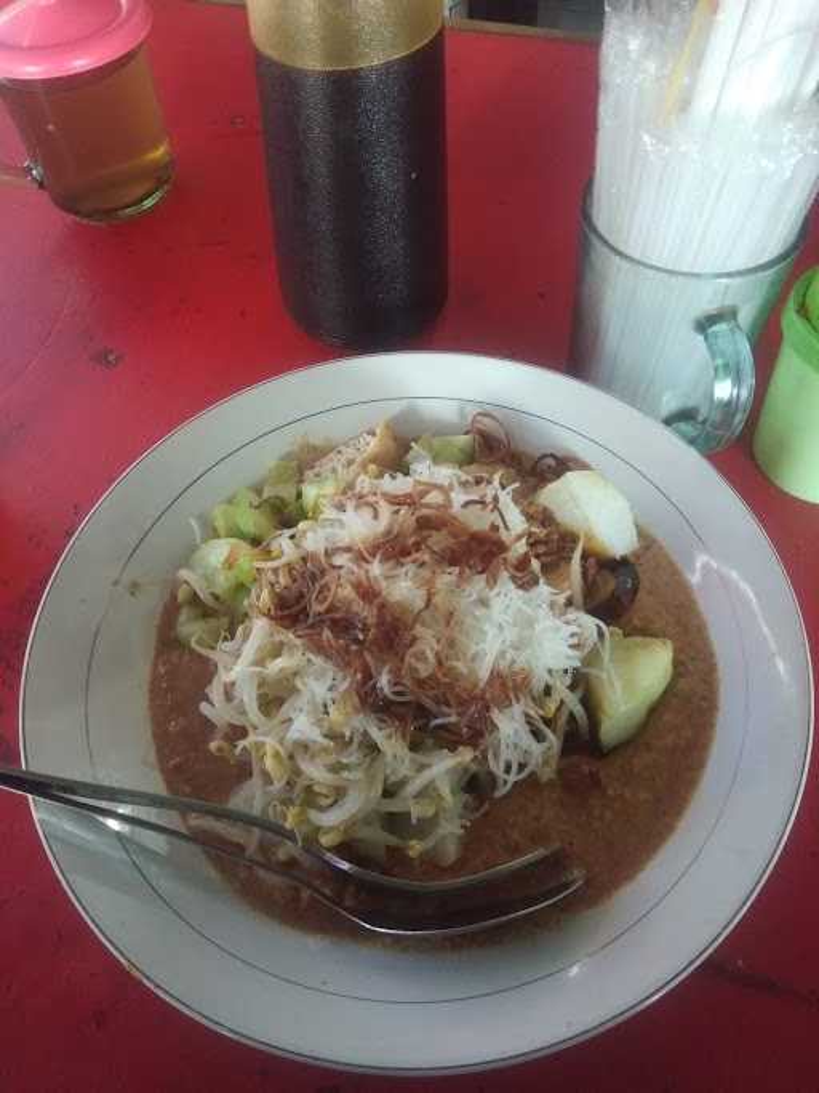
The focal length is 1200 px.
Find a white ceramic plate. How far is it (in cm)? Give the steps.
Position in the image: (386, 981)
Opposite edges: (21, 732), (808, 738)
Size in pixels = sqrt((808 - 21)**2 + (738 - 732)**2) = 787 px
Real size ~ 25.3 cm
Distance = focal length * real size / size in pixels = 1200 * 25.3 / 787 = 38.6 cm
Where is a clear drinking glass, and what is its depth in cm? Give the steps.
Position in the image: (672, 336)
Opposite edges: (579, 285), (752, 378)
Size in pixels = sqrt((752 - 579)**2 + (378 - 285)**2) = 196 px
Real size ~ 7.7 cm
Distance = focal length * real size / size in pixels = 1200 * 7.7 / 196 = 47.1 cm
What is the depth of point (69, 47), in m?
0.538
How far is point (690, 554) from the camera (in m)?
0.438
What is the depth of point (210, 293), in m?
0.609
